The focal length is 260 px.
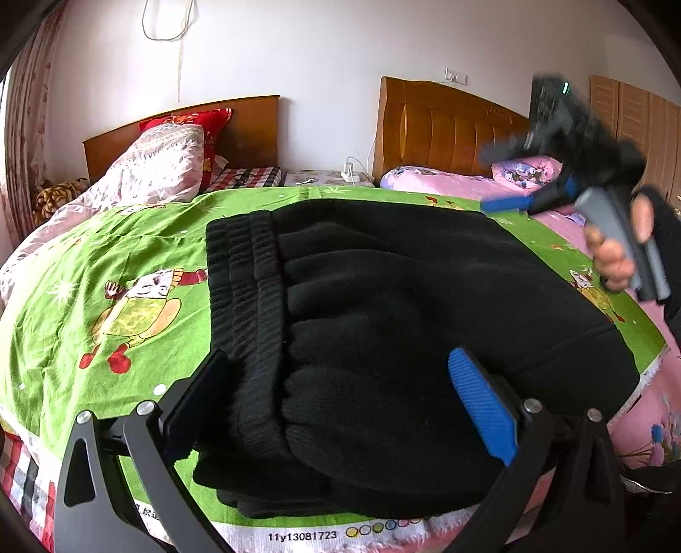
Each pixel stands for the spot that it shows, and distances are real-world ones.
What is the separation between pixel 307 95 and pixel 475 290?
1608 millimetres

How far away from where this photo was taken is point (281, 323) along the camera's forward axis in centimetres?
11.8

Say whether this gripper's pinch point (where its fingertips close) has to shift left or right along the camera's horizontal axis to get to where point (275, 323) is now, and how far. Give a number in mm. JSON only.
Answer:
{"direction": "left", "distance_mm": 29}

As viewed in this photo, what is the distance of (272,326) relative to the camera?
0.117 m

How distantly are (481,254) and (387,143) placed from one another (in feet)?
4.878

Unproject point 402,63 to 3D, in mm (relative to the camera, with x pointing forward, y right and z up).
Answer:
(1212, 413, 1388)

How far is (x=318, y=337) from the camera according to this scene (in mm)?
114

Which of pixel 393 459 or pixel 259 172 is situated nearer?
pixel 393 459

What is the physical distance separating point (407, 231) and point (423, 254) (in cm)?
2.7

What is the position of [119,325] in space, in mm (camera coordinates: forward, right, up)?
(175, -198, -41)

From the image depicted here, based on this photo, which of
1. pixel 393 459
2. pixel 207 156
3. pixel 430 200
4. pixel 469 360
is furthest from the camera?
pixel 207 156

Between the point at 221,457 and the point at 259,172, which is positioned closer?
the point at 221,457

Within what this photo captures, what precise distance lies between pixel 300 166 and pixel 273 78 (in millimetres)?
610

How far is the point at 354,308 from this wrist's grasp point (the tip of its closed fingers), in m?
0.023

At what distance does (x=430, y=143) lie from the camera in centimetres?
139.9

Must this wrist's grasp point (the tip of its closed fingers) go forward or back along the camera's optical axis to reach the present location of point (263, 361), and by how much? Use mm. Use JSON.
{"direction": "back", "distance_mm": 27}

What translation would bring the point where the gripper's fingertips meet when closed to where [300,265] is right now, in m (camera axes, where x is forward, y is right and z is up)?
(0.020, -0.021, 0.043)

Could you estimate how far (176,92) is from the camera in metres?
1.075

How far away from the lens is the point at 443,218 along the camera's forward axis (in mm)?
218

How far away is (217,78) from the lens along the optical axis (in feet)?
3.603

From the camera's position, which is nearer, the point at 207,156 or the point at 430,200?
the point at 430,200

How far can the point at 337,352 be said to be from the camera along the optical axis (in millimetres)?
108

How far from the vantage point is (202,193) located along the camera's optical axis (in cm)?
103.9

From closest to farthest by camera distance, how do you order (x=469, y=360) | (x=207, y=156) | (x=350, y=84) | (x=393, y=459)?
1. (x=393, y=459)
2. (x=469, y=360)
3. (x=207, y=156)
4. (x=350, y=84)

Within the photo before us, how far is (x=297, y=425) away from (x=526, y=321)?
145mm

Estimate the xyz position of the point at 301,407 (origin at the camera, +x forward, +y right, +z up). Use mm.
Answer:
(87, -13, -46)

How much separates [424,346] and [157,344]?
19.0 centimetres
